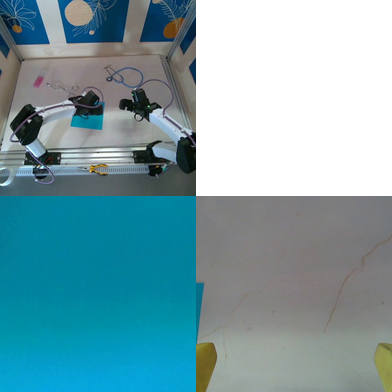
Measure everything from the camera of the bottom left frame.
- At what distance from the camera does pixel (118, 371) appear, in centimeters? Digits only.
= 14
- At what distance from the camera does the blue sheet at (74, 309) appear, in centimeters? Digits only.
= 14
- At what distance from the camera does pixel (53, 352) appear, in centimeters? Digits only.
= 14
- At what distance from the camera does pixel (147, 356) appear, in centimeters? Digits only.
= 14
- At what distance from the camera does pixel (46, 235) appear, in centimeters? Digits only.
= 14
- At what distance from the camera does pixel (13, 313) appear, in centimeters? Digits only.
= 13
